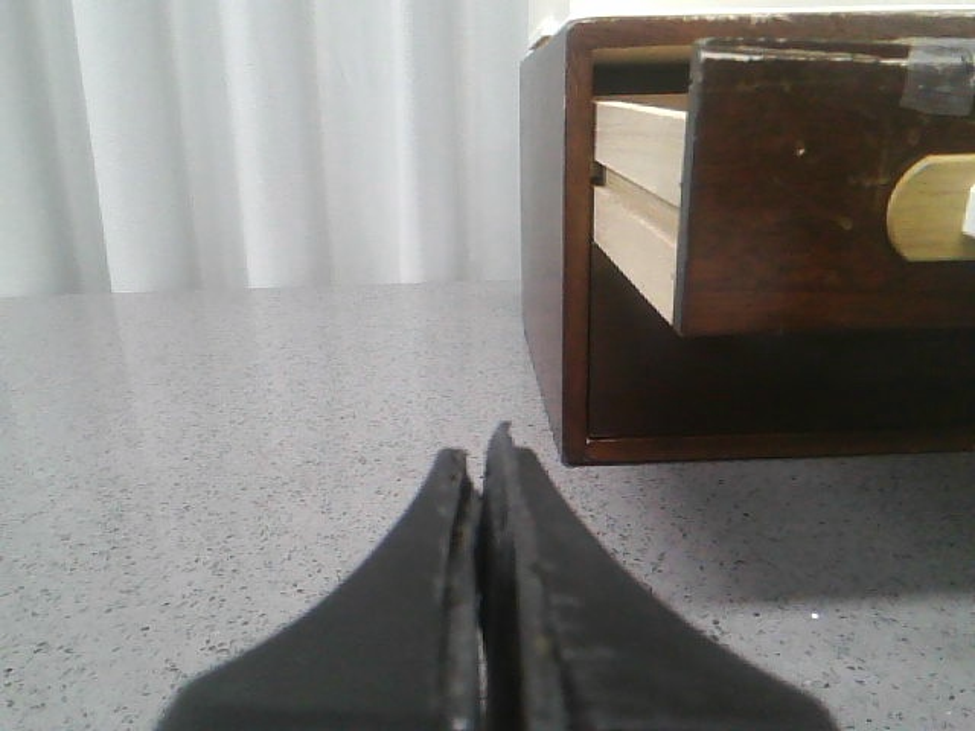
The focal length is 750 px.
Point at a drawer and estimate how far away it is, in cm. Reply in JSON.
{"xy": [786, 197], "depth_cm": 20.1}
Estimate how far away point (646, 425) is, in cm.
37.2
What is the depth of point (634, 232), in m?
0.270
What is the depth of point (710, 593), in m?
0.278
